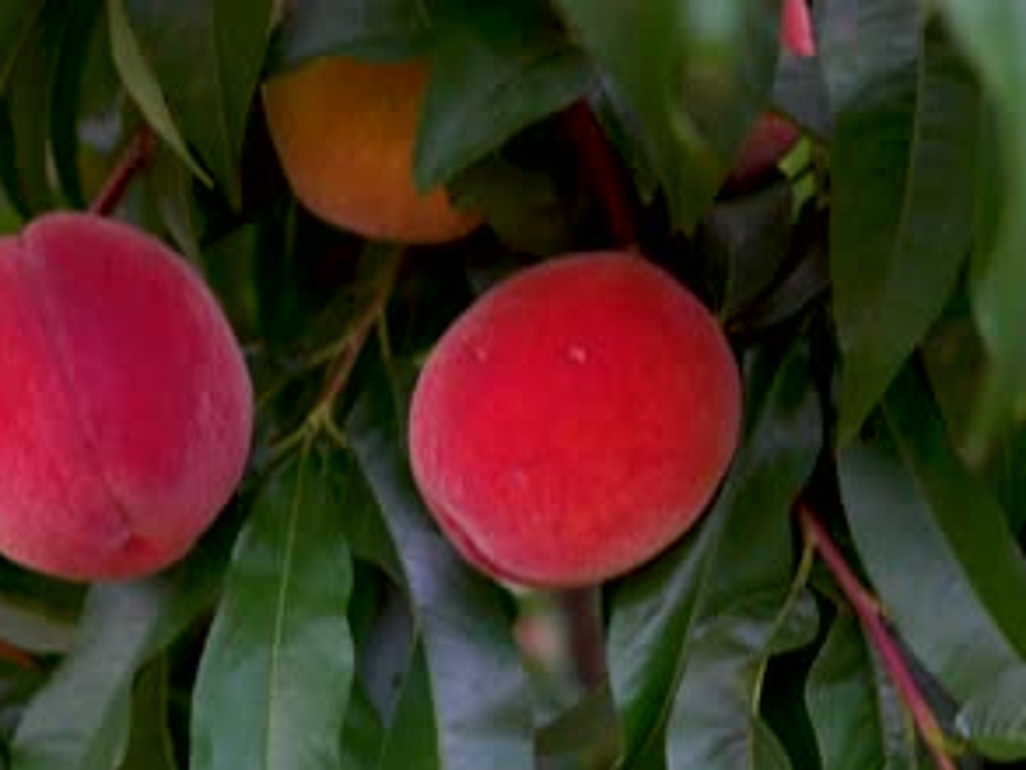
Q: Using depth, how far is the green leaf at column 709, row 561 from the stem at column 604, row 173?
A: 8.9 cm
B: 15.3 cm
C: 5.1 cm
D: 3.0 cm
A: A
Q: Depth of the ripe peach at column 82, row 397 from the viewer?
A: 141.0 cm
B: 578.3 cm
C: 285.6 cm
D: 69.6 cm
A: D
